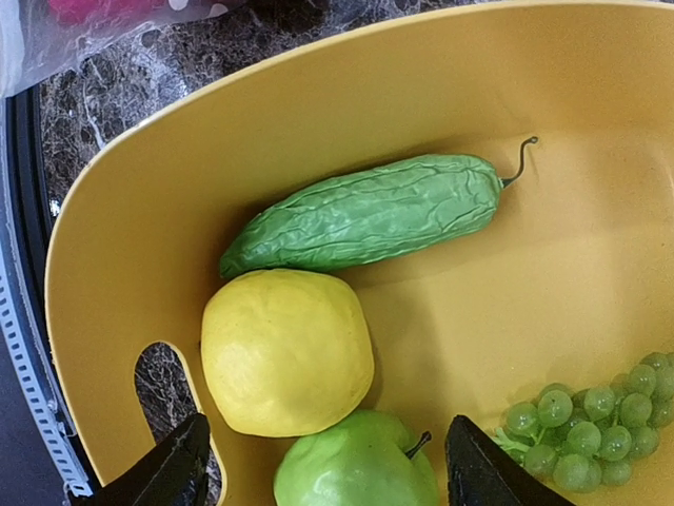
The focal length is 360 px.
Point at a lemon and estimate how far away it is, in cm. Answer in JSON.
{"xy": [284, 349], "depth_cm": 12.1}
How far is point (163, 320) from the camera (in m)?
0.135
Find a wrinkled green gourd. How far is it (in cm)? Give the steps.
Position in the image: (369, 211)
Opposite edges: (351, 172), (373, 261)
Size in the image = √((373 - 351)² + (261 - 172)²) = 92 px
Actual size ≈ 3.9 cm
Depth = focal length × actual size / size in the image = 360 × 3.9 / 92 = 15.3 cm
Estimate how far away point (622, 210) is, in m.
0.156
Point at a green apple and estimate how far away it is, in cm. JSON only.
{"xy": [354, 460], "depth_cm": 12.9}
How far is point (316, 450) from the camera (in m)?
0.136
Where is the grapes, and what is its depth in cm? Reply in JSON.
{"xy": [590, 421], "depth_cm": 13.9}
